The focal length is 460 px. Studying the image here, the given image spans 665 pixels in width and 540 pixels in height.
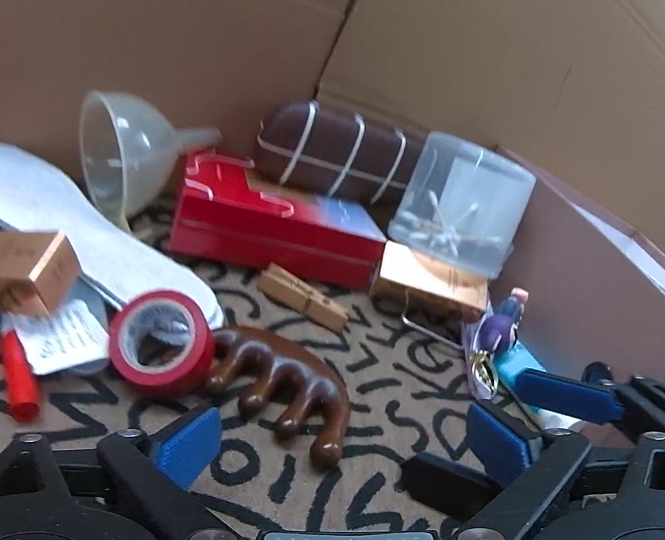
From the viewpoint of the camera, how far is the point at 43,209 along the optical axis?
9.52 inches

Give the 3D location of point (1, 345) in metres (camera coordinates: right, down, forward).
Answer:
(-0.151, 0.031, 0.165)

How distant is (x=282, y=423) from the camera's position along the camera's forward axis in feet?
0.640

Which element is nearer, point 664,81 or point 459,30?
point 459,30

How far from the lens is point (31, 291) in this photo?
0.530 feet

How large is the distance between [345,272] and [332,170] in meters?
0.077

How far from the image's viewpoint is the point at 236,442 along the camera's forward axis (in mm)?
188

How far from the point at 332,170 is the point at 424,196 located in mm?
70

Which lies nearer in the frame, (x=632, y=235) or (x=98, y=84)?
(x=98, y=84)

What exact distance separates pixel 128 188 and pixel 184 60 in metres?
0.109

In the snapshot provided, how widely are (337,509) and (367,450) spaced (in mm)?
41

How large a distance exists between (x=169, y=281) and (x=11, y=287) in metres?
0.098

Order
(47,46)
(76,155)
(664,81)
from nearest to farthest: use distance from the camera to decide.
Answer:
(47,46)
(76,155)
(664,81)

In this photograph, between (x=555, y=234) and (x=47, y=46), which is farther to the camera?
(x=555, y=234)

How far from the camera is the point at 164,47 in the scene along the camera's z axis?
11.12 inches

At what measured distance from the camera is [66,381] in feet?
0.582

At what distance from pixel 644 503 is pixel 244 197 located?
0.874 ft

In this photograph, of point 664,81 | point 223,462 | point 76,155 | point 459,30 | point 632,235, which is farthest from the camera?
point 632,235

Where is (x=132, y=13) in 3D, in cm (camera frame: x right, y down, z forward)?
(-13.9, -18.0, 25.9)

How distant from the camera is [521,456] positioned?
0.099 metres

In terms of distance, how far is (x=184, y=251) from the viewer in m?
0.275

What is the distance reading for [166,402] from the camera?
19.3cm

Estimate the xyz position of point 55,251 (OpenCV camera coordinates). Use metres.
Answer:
(-0.121, -0.010, 0.172)
